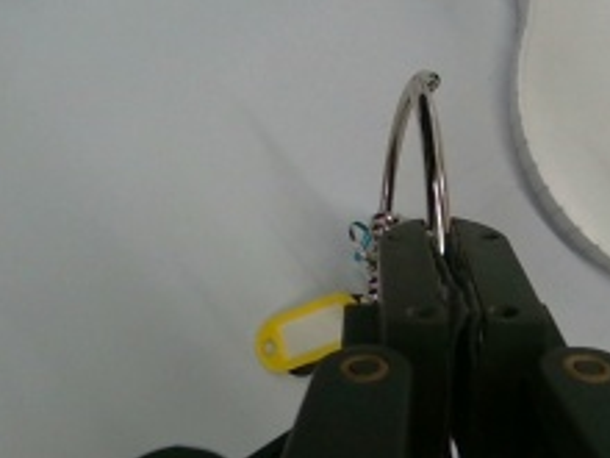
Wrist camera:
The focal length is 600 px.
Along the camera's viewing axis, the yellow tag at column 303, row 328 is 9.7 inches out.
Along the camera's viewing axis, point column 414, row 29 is 10.2 inches out.
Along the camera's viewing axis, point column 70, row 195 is 10.6 inches out.
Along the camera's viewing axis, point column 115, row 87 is 10.8 inches out.
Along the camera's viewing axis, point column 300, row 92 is 10.3 inches out.
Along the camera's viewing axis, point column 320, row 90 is 10.3 inches out.
